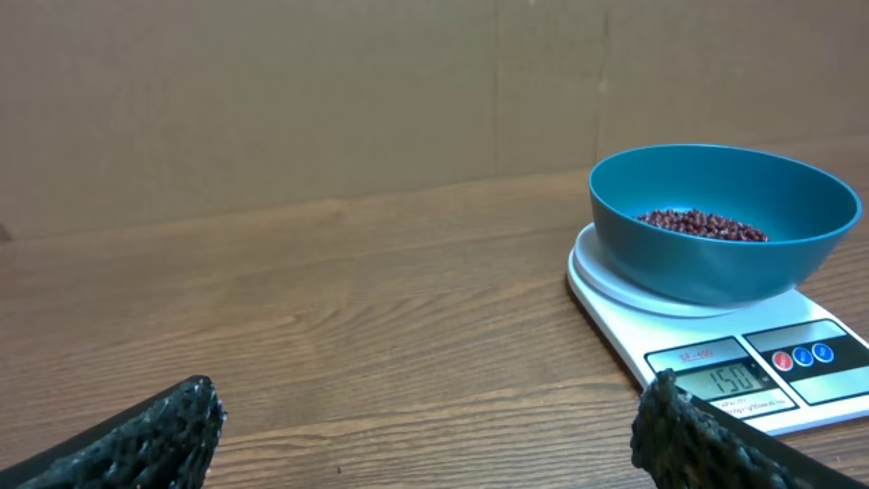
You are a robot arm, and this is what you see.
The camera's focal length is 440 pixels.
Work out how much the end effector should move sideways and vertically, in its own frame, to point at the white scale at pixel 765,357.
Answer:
right 21.2 centimeters / down 11.6 centimeters
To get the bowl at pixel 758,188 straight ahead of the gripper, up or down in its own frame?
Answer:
down
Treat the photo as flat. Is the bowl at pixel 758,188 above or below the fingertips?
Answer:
above
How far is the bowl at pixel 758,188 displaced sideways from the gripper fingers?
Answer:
right 26.0 centimeters
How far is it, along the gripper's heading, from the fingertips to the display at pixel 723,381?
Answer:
~13.6 centimeters
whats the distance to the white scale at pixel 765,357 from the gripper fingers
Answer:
~28.5 centimeters
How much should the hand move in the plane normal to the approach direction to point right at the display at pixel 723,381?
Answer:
right 17.8 centimeters / down 12.2 centimeters
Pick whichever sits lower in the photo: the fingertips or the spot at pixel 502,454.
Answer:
the spot at pixel 502,454
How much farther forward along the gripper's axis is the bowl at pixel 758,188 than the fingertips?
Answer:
~26.8 centimeters
